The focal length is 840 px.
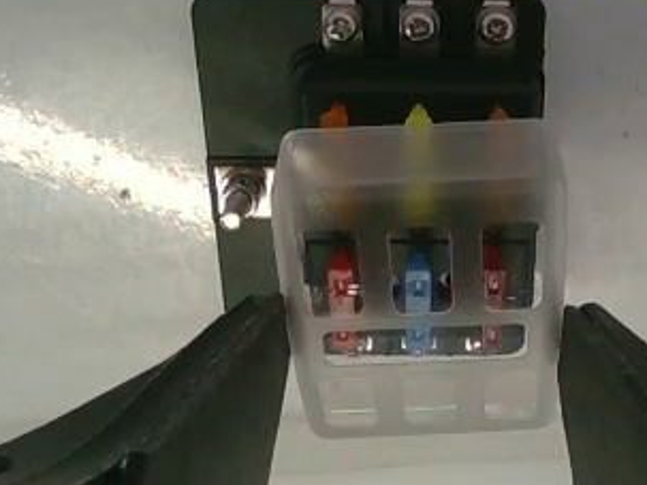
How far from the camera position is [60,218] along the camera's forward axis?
0.648 feet

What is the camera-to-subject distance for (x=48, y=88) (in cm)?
18.3

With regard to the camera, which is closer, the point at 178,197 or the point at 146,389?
the point at 146,389

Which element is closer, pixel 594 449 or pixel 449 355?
pixel 594 449

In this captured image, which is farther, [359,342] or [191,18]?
[191,18]

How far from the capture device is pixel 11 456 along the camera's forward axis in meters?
0.08

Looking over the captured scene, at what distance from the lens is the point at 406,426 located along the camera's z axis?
0.513 feet

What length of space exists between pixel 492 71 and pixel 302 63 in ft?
0.12

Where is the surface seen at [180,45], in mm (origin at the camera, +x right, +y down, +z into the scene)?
(-29, -40, 175)

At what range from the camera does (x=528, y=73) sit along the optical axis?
0.16 metres

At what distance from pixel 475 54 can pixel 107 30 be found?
0.07 metres

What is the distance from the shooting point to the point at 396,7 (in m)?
0.16

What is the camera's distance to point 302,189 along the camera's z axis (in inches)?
5.51

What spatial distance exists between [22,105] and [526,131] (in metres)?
0.11

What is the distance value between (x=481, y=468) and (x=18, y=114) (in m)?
0.14

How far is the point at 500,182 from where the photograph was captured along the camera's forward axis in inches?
5.32

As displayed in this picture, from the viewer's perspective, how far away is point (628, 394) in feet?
0.31

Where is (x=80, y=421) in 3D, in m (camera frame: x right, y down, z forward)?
(-0.025, 0.019, 0.093)

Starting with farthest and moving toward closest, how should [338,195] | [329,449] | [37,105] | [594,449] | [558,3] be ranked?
1. [329,449]
2. [37,105]
3. [558,3]
4. [338,195]
5. [594,449]

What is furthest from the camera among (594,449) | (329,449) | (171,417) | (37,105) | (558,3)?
(329,449)

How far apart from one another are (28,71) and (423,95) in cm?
8.4

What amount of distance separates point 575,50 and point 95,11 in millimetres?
97

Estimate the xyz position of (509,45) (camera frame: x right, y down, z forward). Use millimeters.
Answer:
(36, -39, 160)
